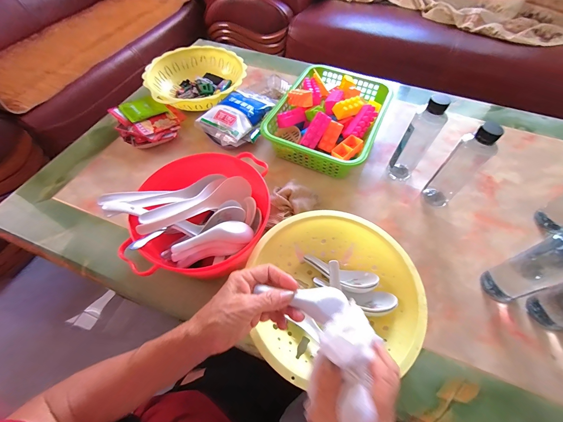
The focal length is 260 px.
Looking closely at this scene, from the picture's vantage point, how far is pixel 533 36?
3.264 feet

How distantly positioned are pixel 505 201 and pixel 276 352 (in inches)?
21.63

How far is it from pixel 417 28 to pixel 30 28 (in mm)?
1692

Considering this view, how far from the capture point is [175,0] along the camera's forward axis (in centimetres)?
120.2

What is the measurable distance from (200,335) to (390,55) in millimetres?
1245

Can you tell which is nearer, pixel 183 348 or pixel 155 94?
pixel 183 348

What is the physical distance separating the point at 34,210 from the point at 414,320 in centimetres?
70.4

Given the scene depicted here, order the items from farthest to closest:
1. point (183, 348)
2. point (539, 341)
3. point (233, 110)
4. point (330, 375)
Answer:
point (233, 110) → point (539, 341) → point (183, 348) → point (330, 375)

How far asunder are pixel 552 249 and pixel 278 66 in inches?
32.45

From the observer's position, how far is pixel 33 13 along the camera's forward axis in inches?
45.71

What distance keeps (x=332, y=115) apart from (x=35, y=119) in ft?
3.026

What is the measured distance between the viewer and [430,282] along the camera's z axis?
445 mm

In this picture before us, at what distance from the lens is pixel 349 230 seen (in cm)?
44.8

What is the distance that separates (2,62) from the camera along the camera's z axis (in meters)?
0.973

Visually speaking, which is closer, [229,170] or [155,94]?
[229,170]

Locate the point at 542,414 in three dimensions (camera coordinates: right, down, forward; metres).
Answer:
(0.344, 0.269, 0.346)

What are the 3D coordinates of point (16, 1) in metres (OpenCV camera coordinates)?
(-1.101, -0.871, 1.089)

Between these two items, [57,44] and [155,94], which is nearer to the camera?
[155,94]

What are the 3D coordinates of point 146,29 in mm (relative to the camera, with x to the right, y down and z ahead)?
(-565, -761, 1101)

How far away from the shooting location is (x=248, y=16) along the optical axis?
1243 millimetres

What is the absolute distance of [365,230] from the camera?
438 millimetres

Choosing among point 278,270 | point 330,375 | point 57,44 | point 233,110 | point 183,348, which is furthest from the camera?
point 57,44

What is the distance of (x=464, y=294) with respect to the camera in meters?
0.432
